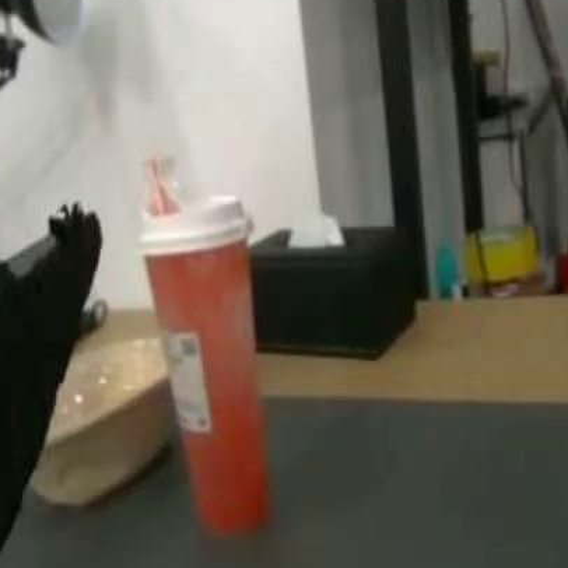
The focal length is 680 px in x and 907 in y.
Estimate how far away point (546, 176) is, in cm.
301.4
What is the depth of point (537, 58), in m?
2.981
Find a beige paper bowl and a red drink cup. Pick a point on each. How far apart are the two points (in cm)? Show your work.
Beige paper bowl: pixel (112, 424), depth ≈ 57.7 cm
Red drink cup: pixel (196, 253), depth ≈ 48.4 cm
Offset in the image plane ≈ 14.2 cm
Depth offset = 57.7 − 48.4 = 9.3 cm
Straight-line distance = √(offset in the image plane² + depth offset²) = √(14.2² + 9.3²) = 17.0 cm
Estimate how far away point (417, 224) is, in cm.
110.2
